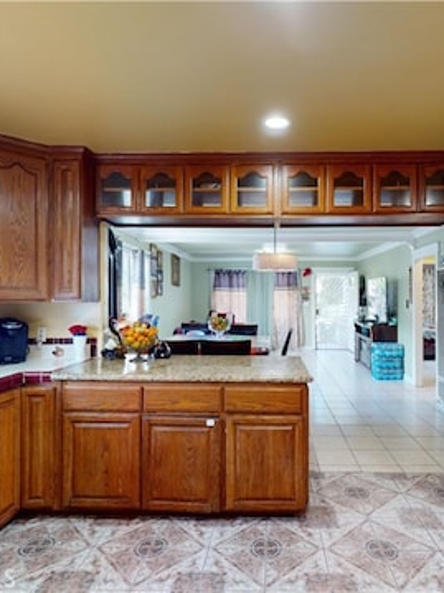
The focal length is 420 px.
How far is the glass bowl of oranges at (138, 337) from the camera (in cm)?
296.7
